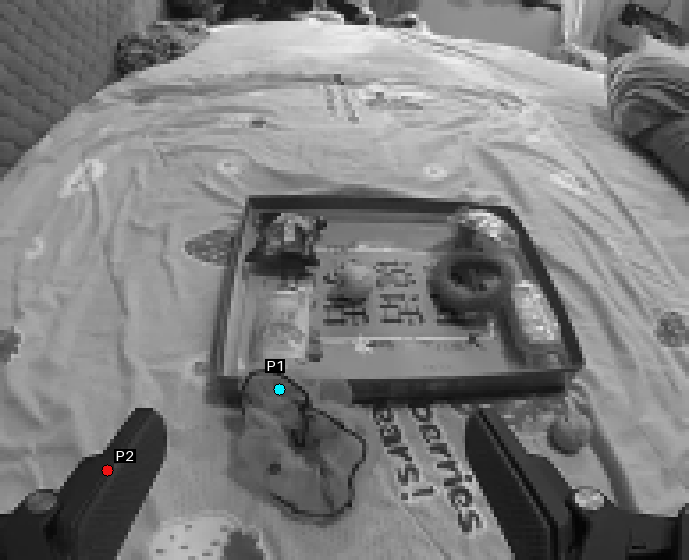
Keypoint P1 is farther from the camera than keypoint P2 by 19 centimetres.
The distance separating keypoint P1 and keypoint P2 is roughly 19 centimetres.
